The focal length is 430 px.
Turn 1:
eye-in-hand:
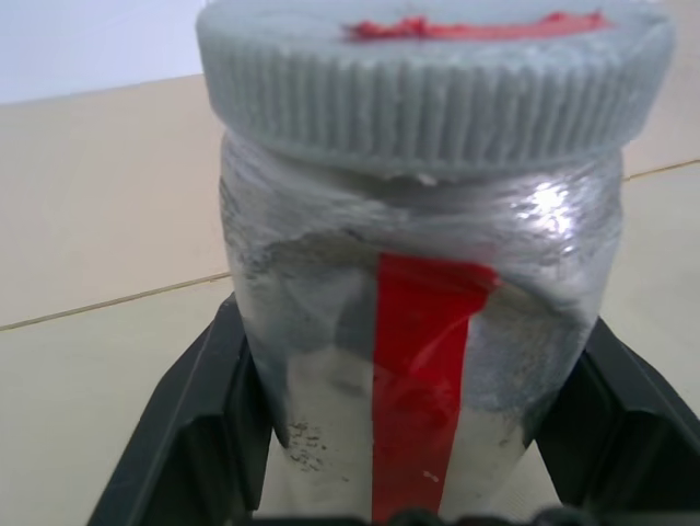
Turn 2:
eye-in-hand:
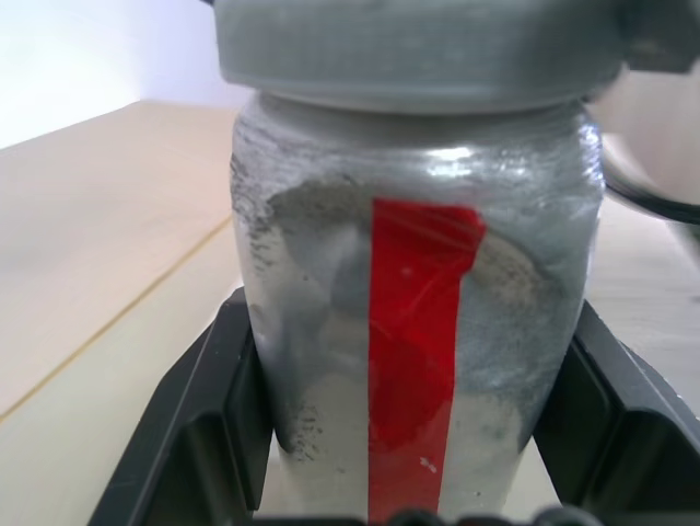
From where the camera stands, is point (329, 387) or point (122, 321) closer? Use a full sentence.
For point (329, 387) versus point (122, 321), closer to the camera is point (329, 387).
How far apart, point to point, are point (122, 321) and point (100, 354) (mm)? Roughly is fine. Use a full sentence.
Going straight from point (122, 321) to point (100, 354) covers 30 mm.
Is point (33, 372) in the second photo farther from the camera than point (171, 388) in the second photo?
yes
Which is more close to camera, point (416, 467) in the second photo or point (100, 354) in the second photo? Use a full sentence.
Of point (416, 467) in the second photo and point (100, 354) in the second photo, the camera is closer to point (416, 467) in the second photo.
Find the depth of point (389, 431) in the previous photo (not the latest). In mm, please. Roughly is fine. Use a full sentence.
Point (389, 431) in the previous photo (not the latest) has a depth from the camera of 60 mm.
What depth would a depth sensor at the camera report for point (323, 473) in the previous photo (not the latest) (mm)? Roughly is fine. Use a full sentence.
From the lens, point (323, 473) in the previous photo (not the latest) is about 70 mm away.
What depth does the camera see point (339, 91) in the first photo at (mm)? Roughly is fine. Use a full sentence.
The camera is separated from point (339, 91) in the first photo by 48 mm.
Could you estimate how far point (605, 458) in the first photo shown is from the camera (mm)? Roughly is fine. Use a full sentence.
Looking through the camera, point (605, 458) in the first photo shown is about 62 mm away.
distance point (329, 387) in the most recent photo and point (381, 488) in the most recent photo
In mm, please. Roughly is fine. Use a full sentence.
Between point (329, 387) in the most recent photo and point (381, 488) in the most recent photo, the distance is 23 mm.
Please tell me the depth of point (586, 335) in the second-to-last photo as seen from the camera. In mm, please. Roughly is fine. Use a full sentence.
From where the picture was taken, point (586, 335) in the second-to-last photo is about 63 mm away.
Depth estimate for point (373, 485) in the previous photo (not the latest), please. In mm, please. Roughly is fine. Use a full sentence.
The distance from the camera to point (373, 485) in the previous photo (not the latest) comes out to 68 mm.
